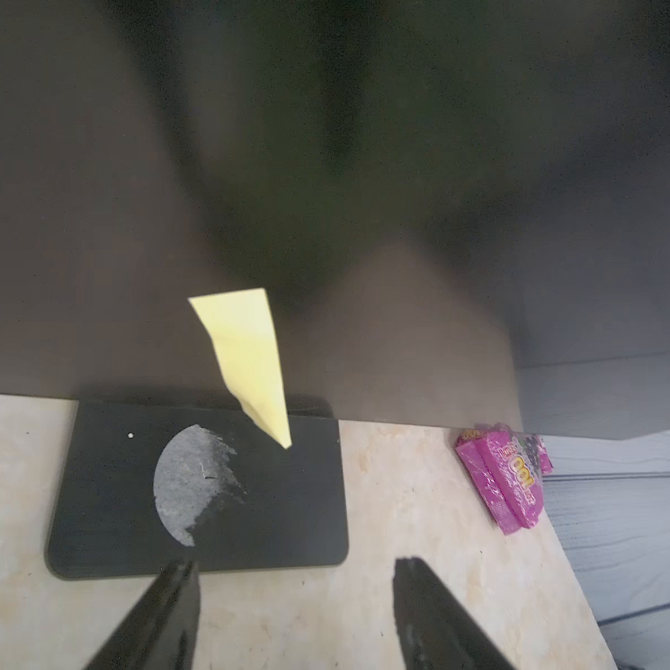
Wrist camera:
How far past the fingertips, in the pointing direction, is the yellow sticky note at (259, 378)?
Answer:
Roughly 1.7 in ahead of the tips.
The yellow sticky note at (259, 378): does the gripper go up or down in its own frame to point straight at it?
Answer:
It's up.
